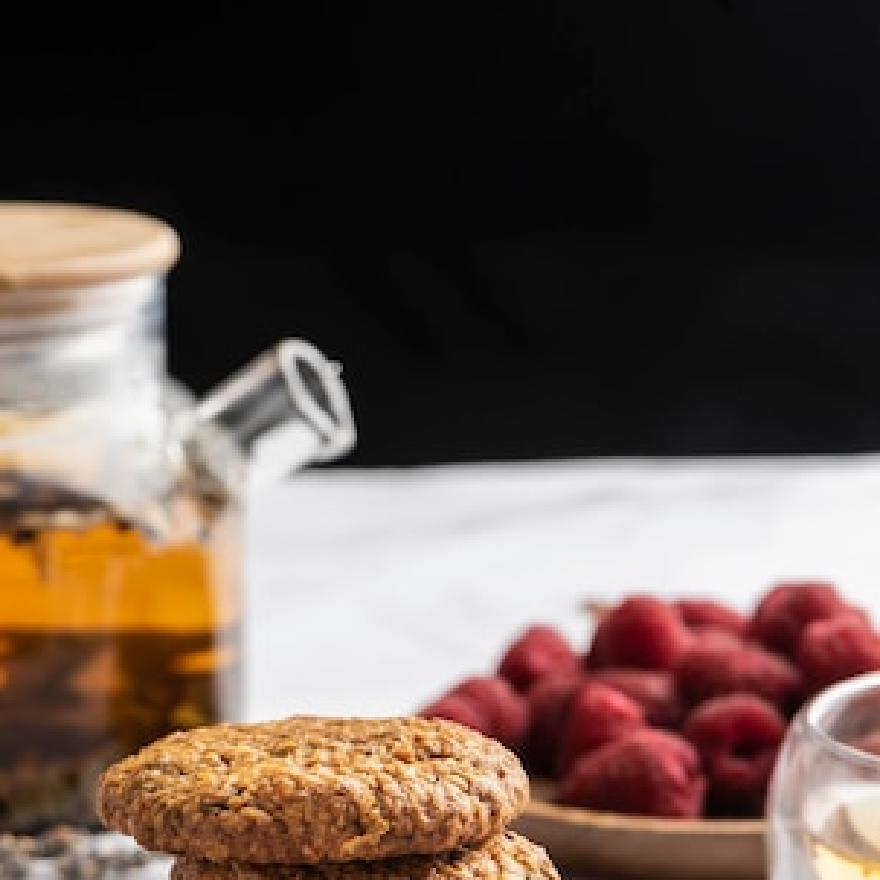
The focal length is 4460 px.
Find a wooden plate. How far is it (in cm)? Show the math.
Position in the image: (649, 846)
Edges: (515, 823), (765, 864)
Apparent size = sqrt((765 - 515)^2 + (864 - 823)^2) = 253 px
Physical size ≈ 5.0 cm
Depth = focal length * physical size / apparent size = 4460 * 5.0 / 253 = 88.1 cm
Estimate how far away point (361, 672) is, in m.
1.027
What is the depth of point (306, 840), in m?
0.678
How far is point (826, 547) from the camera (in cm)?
112.7
